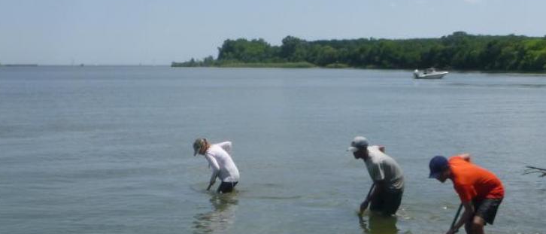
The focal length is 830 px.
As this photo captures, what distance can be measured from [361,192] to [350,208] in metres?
2.20

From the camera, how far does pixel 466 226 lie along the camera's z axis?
11.9 metres

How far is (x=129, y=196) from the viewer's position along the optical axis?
17.8 metres

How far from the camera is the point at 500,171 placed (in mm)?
22226

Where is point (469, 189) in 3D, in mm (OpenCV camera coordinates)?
(2579, 951, 11023)

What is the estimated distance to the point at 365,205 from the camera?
1461 cm

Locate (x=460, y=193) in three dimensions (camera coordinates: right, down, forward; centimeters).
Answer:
(244, 100, 1094)

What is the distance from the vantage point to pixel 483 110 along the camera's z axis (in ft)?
166

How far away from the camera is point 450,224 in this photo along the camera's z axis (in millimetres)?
14526

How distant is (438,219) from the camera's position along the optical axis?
14912 millimetres

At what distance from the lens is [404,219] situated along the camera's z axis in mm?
14804

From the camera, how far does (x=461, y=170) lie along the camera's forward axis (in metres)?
11.0

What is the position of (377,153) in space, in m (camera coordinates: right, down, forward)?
(1.71, 0.61, 13.74)
